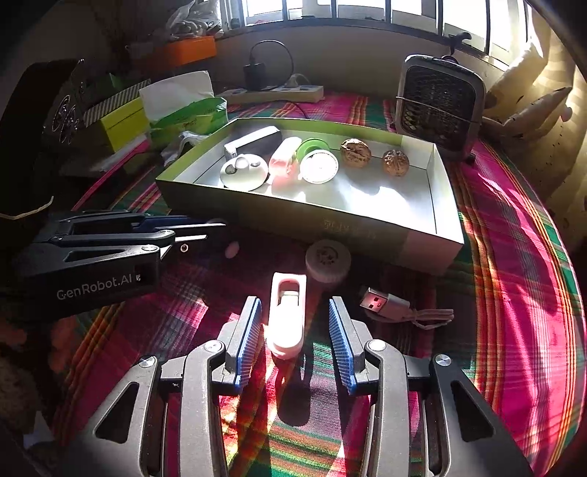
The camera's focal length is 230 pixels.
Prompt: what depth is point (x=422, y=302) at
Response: Roughly 123 mm.

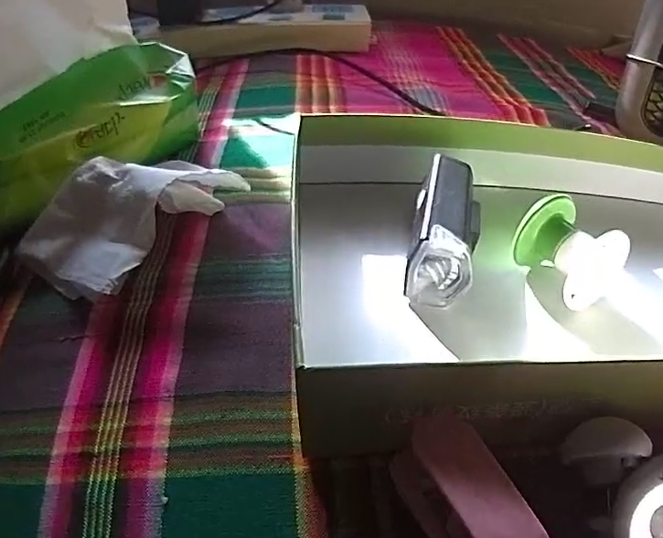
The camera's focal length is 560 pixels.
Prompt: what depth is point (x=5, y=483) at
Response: Roughly 142 mm.

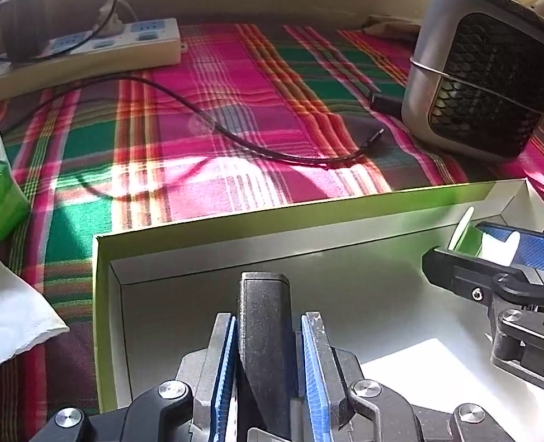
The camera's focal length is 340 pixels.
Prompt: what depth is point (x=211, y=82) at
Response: Roughly 266 mm.

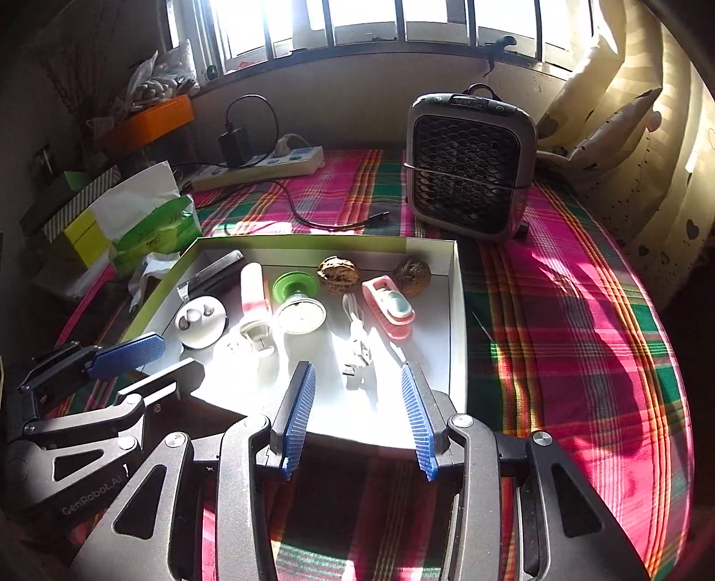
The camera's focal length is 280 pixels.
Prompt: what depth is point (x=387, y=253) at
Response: Roughly 211 mm.

